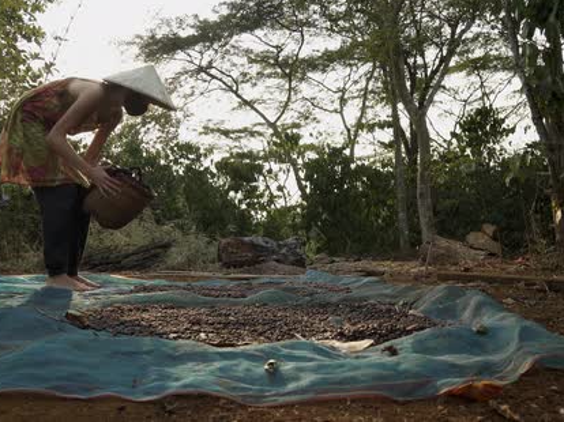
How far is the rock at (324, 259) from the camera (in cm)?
728.9
